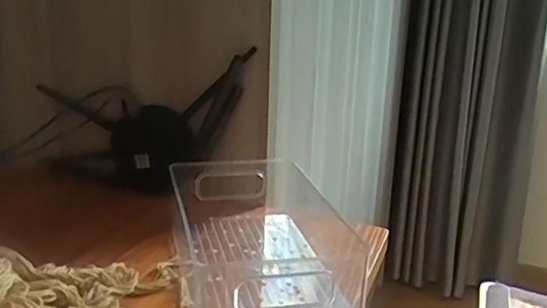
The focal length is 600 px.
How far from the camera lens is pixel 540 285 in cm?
196.6

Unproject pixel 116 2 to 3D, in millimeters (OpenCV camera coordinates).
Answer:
(-199, -192, 763)

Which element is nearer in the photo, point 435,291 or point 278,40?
point 278,40

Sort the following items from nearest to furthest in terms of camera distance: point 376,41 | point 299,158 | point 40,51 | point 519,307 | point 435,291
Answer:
point 40,51 < point 299,158 < point 519,307 < point 376,41 < point 435,291

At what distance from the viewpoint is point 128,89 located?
0.788 metres

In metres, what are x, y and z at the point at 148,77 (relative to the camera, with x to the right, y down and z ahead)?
(-0.161, -0.099, 0.775)

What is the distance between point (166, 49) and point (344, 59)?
45.5cm

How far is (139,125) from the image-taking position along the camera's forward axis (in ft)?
2.566

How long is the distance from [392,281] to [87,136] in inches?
55.84

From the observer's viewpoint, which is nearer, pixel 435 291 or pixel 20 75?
pixel 20 75

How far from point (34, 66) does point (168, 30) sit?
0.712ft

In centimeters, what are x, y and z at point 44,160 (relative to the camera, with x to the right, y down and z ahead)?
(-32.8, 0.9, 86.0)

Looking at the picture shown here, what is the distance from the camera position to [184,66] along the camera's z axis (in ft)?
2.494

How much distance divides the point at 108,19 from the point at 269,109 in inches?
9.45

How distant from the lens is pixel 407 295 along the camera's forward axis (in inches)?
77.32

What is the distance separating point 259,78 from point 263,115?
0.045 m

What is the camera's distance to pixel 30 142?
2.840ft

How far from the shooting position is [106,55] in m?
0.793

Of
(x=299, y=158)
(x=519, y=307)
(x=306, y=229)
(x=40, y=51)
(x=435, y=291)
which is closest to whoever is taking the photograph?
(x=306, y=229)

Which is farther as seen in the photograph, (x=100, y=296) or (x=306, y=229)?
(x=306, y=229)

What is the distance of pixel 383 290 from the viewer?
2.021 meters

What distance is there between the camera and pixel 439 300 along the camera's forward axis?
1944 mm

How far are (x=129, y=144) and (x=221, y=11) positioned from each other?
0.689 ft
